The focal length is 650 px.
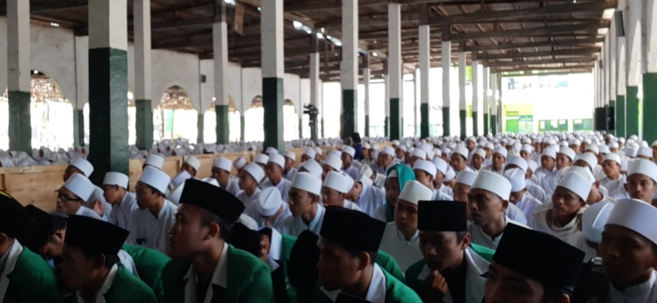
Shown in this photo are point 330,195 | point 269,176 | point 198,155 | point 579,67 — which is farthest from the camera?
point 579,67

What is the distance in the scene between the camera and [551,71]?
45.2 metres

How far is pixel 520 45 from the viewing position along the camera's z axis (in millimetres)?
28922

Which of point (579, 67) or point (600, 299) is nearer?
point (600, 299)

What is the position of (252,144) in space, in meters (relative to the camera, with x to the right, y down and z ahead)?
(-2.26, -0.22, 19.25)

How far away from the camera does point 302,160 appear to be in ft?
38.1

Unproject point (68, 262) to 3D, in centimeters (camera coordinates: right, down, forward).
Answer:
(-114, 48, 282)

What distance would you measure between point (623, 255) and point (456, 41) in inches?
964

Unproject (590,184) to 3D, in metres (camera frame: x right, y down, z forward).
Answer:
(2.11, 0.27, 5.20)

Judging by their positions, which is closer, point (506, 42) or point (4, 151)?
point (4, 151)

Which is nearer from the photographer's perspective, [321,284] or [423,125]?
[321,284]

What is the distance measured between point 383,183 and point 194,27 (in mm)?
16879

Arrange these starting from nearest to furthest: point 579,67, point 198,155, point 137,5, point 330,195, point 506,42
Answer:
point 330,195, point 198,155, point 137,5, point 506,42, point 579,67

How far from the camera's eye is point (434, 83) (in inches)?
1809

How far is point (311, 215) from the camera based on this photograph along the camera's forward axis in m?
5.00

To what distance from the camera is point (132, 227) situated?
5508 millimetres

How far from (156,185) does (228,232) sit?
2.61m

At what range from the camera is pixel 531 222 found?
16.8ft

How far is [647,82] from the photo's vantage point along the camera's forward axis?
15977 mm

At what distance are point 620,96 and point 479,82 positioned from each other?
38.1ft

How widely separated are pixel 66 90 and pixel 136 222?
673 inches

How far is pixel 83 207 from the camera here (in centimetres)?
555

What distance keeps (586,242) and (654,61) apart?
1238 centimetres
